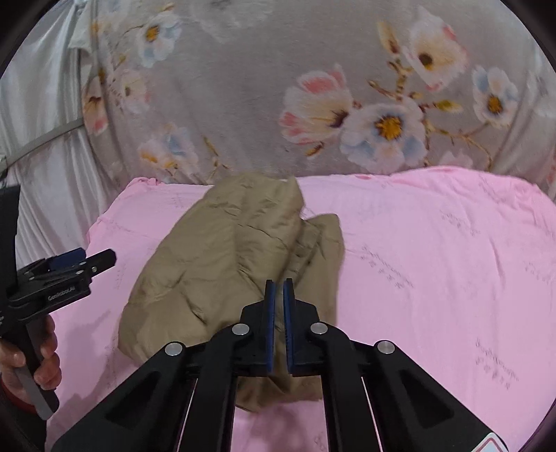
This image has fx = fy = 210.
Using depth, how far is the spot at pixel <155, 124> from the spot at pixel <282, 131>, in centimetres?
The distance from the spot at pixel <155, 124> to the spot at pixel <282, 131> is 40.1 centimetres.
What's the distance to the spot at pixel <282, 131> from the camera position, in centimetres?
Relative to the camera, the spot at pixel <282, 131> sits at a depth of 48.3 centimetres.
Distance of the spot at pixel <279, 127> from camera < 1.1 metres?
yes
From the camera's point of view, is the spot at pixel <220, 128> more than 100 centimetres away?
no
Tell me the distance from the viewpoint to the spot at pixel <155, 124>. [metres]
The z-distance from the camera to the spot at pixel <155, 124> is 0.524 metres.
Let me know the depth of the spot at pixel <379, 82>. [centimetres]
The spot at pixel <379, 82> lies at roughly 33.4 centimetres from the camera.
